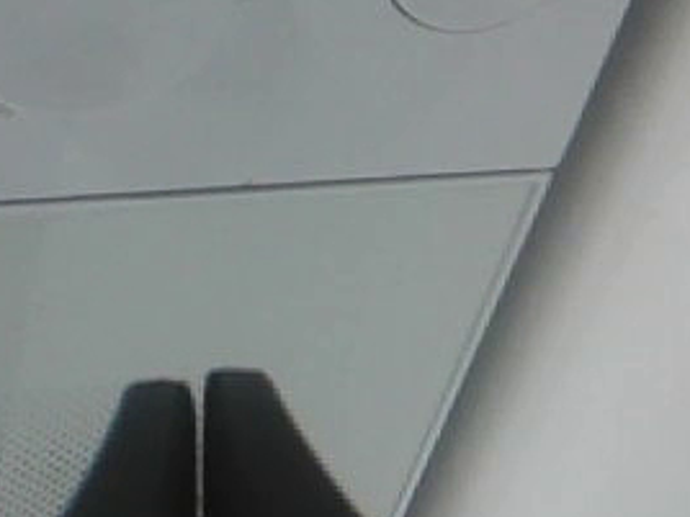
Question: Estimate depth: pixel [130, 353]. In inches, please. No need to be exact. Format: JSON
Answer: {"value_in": 8}

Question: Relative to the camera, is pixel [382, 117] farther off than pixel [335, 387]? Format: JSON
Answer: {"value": false}

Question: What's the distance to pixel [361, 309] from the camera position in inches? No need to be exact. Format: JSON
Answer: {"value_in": 9}

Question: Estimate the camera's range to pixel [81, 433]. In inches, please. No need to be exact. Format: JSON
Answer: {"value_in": 9}

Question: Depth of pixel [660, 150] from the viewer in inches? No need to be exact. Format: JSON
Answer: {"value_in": 8}

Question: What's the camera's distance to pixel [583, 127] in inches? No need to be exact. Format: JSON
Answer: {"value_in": 9}

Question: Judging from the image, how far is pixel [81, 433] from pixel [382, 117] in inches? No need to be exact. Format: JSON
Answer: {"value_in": 3}

